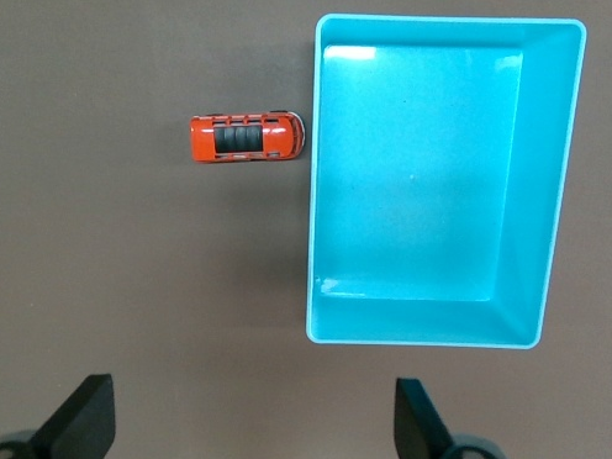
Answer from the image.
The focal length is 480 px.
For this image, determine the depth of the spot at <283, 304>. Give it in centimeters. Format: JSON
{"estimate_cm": 59.2}
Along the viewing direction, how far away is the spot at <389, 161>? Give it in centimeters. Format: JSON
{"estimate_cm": 54.6}
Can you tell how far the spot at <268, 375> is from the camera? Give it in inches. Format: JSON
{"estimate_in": 24.3}
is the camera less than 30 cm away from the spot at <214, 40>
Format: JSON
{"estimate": false}
